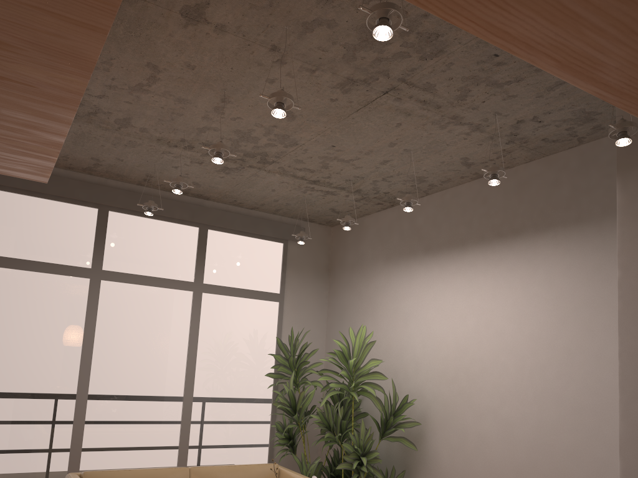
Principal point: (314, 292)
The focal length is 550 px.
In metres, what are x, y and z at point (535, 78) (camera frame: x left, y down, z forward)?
(-1.24, -1.21, 3.10)

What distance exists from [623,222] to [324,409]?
9.52 ft

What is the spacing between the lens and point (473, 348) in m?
4.58

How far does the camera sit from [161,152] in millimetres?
4620

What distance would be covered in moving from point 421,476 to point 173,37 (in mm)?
3990

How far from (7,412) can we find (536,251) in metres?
4.63

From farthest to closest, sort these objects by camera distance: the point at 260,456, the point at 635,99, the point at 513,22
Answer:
the point at 260,456
the point at 635,99
the point at 513,22

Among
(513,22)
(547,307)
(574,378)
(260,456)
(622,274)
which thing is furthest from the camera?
(260,456)

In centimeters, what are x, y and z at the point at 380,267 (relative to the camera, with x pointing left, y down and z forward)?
(-70, -26, 581)

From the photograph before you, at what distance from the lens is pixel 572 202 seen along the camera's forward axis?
3.95m

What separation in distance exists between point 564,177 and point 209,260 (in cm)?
353

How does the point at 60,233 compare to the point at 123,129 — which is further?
the point at 60,233

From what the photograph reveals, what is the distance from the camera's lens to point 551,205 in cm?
410

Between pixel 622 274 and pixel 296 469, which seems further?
pixel 296 469

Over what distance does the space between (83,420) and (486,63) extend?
14.7 feet

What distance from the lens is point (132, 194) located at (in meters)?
5.48

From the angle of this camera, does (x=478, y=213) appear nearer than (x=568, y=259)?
No

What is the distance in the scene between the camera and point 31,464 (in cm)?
488

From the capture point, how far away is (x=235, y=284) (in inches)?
237

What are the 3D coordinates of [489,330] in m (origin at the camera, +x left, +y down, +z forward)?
(-1.41, 0.31, 4.46)

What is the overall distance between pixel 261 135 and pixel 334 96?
2.78 ft

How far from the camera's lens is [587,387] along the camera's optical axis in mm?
3688

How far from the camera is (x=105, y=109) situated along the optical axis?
386cm
